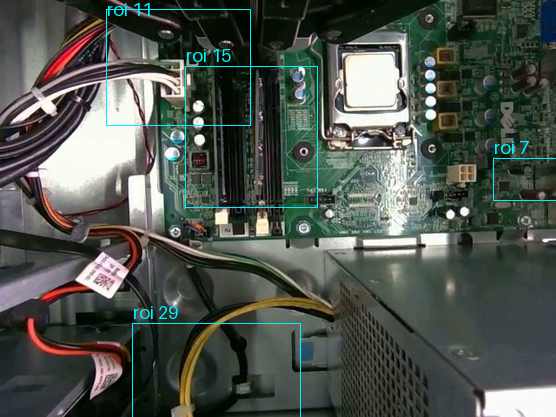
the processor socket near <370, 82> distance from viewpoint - 19 centimeters
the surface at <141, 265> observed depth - 20 centimeters
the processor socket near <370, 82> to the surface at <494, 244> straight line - 12 centimeters
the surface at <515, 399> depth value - 6 centimeters
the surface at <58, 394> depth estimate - 13 centimeters
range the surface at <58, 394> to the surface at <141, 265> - 8 centimeters
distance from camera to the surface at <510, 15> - 20 centimeters
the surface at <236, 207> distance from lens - 18 centimeters
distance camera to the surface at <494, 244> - 21 centimeters
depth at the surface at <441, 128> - 19 centimeters
